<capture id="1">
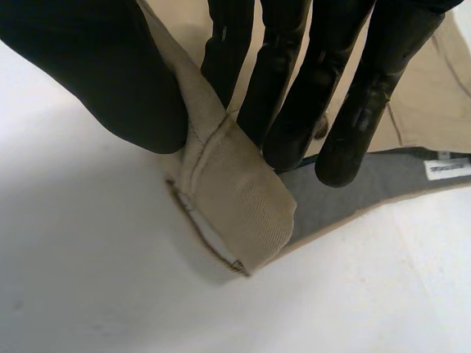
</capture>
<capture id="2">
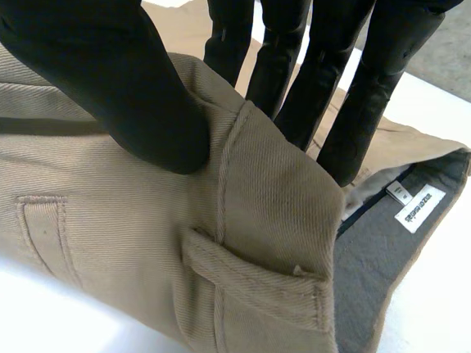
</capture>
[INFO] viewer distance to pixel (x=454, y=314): 7 inches
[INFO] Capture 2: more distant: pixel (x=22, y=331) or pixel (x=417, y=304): pixel (x=417, y=304)
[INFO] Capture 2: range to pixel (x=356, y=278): 7 inches
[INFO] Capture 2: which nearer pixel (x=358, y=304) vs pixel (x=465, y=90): pixel (x=358, y=304)
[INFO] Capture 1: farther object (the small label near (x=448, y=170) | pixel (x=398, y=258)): the small label near (x=448, y=170)
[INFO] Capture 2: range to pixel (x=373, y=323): 7 inches
